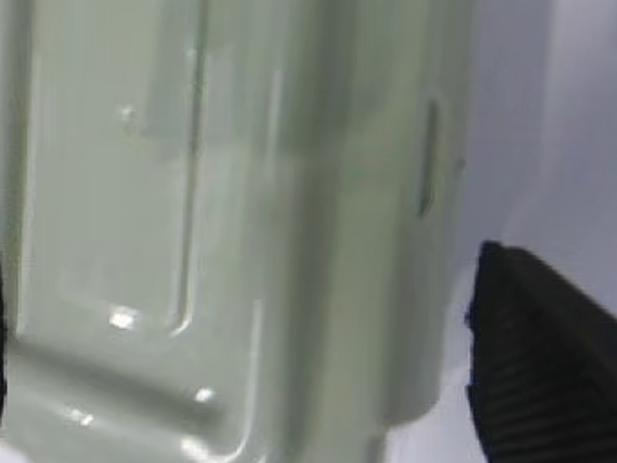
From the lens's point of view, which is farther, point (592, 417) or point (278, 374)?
point (278, 374)

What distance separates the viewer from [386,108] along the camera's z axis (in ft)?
0.43

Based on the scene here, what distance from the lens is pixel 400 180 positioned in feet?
0.44

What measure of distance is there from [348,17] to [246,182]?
1.20 inches

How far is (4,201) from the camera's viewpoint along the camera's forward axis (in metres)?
0.17

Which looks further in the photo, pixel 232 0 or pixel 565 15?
pixel 565 15

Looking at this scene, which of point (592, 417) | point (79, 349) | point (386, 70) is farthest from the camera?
point (79, 349)

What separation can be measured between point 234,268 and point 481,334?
0.138 ft

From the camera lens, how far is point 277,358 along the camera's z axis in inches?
5.61

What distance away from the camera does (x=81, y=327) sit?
0.529 feet

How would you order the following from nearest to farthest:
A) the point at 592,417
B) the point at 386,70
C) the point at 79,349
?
the point at 592,417, the point at 386,70, the point at 79,349

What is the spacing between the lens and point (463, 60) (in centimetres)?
17.7

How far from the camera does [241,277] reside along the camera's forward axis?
0.14 m

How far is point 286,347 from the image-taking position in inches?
5.58

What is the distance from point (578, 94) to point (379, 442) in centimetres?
7.6

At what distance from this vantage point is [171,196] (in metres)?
0.15

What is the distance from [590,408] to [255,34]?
0.238 feet

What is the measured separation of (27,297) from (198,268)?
4.2 centimetres

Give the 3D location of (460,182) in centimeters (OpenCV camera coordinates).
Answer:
(3.1, -1.0, 18.3)

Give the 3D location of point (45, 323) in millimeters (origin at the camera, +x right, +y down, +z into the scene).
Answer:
(-49, 17, 166)

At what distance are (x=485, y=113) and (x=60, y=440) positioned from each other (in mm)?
104

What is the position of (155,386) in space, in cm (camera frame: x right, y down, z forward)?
(-2.7, 2.7, 15.5)
